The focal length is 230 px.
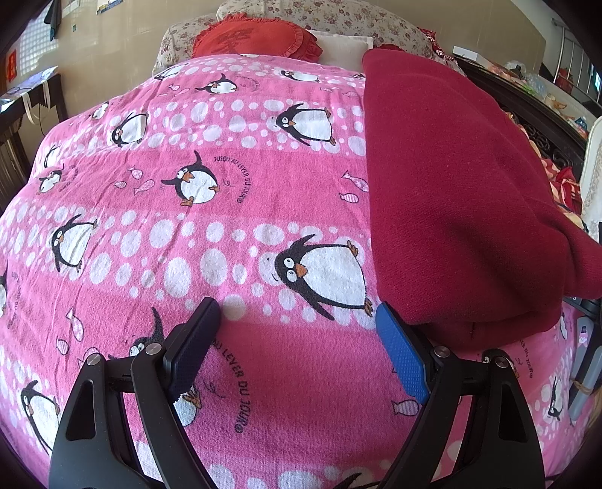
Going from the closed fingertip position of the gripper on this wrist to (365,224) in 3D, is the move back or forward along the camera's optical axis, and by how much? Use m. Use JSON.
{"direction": "forward", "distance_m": 0.023}

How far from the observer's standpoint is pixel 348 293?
12.5 cm

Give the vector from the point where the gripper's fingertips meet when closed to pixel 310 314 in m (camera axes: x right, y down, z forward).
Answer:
(0.006, 0.000, -0.016)

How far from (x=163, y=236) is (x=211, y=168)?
7.0cm

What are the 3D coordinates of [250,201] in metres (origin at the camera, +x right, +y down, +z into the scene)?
(-0.033, -0.032, 0.157)

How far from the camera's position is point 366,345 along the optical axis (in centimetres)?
10.6

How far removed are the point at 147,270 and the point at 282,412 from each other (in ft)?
0.353

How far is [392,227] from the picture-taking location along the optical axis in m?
0.106

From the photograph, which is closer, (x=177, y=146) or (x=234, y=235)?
(x=234, y=235)

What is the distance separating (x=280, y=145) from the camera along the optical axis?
18.3cm

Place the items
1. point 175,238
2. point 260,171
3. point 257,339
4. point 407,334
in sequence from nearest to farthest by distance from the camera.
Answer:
point 407,334, point 257,339, point 175,238, point 260,171

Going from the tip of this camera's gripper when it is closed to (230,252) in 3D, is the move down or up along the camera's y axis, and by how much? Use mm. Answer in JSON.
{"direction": "up", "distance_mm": 31}

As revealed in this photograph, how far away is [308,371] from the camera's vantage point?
0.096 meters

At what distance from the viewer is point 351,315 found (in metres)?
0.116

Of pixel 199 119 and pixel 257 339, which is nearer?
pixel 257 339

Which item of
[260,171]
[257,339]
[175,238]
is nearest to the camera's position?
[257,339]

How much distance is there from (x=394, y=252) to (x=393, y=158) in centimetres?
5.1

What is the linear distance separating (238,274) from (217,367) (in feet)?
0.172

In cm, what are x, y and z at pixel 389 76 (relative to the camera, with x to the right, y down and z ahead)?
(7.1, -13.2, 13.3)

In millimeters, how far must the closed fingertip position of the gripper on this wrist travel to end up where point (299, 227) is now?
50

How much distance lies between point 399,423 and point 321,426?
0.129ft

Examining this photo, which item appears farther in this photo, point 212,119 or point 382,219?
point 212,119

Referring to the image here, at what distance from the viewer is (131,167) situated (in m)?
0.166

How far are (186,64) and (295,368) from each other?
0.387 metres

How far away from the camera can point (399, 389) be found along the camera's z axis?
0.297 ft

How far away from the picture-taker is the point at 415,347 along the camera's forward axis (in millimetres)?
73

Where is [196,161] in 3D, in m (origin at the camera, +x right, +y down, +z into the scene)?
(-0.086, -0.072, 0.174)
